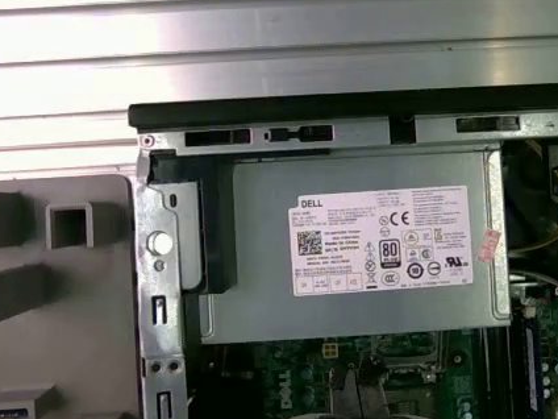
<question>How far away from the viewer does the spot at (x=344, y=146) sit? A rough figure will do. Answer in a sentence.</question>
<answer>The spot at (x=344, y=146) appears at a camera distance of 0.21 m.</answer>
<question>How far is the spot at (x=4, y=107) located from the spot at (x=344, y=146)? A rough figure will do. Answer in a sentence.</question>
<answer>The Euclidean distance from the spot at (x=4, y=107) to the spot at (x=344, y=146) measures 0.30 m.</answer>
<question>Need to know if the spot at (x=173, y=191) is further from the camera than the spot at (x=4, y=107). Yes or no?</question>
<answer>No</answer>
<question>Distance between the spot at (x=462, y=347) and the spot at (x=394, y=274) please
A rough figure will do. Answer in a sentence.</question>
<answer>The distance separating the spot at (x=462, y=347) and the spot at (x=394, y=274) is roughly 0.17 m.</answer>
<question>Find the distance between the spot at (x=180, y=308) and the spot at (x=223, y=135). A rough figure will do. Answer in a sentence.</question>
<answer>Measured in 3D, the distance from the spot at (x=180, y=308) to the spot at (x=223, y=135) is 0.07 m.</answer>
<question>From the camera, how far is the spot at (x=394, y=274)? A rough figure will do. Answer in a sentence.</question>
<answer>From the lens, the spot at (x=394, y=274) is about 0.22 m away.</answer>
